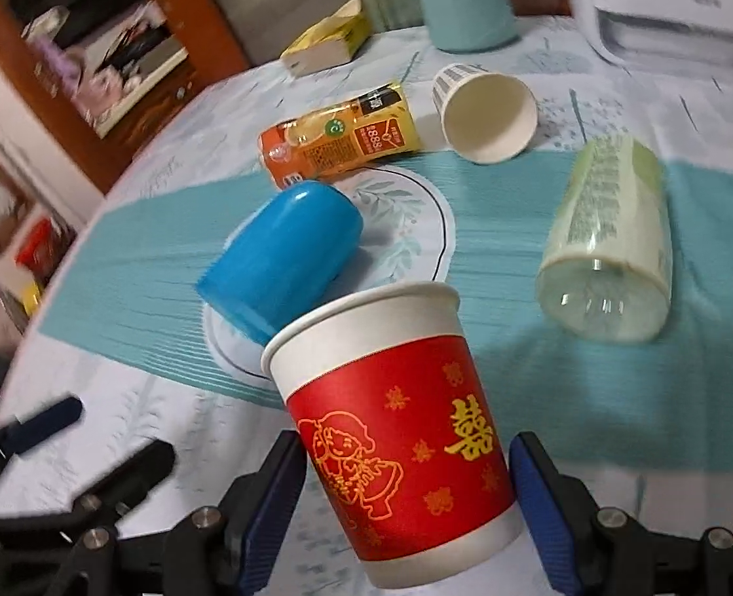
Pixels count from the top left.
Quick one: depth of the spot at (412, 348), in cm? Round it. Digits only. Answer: 10
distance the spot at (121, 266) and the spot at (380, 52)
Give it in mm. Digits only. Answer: 447
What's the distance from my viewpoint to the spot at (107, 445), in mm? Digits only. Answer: 269
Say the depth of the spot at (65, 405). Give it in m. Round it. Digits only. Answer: 0.18
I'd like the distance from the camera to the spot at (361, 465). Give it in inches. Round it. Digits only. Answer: 4
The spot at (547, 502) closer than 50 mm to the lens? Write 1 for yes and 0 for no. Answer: 0
